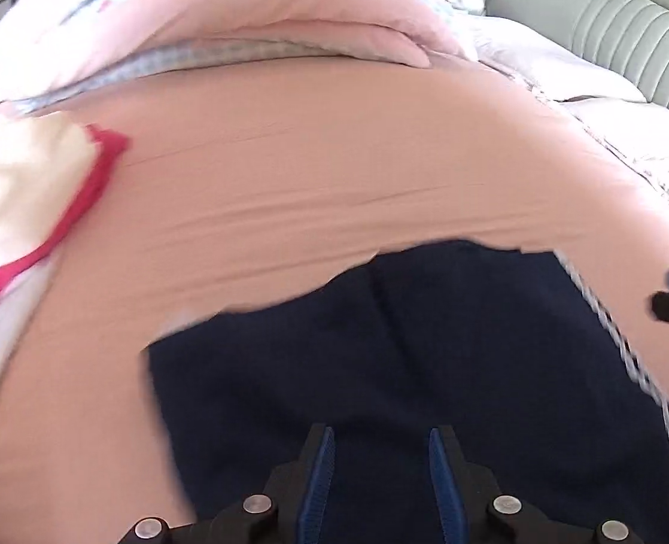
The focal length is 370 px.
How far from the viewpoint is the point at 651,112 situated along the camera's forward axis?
54.4 centimetres

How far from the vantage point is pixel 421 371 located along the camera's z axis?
18.5 centimetres

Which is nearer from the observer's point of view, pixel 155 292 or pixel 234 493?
pixel 234 493

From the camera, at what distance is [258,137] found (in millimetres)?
375

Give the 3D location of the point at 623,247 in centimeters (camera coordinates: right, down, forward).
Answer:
(30.1, -4.1, 30.5)

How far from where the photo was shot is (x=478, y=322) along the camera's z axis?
8.01 inches

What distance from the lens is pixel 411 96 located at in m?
0.49

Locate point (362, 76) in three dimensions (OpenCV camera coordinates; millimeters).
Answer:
(34, -319, 536)

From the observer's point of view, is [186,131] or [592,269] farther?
[186,131]

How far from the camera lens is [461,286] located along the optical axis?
220mm

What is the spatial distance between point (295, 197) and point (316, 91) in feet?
0.85

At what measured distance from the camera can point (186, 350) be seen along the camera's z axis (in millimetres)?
195

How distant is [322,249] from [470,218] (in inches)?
5.24

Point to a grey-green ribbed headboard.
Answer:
(654,49)

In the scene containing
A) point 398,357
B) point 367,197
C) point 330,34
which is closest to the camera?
point 398,357

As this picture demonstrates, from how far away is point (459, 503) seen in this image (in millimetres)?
66

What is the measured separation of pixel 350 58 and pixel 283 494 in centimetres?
70.1

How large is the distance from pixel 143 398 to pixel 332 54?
2.121 feet
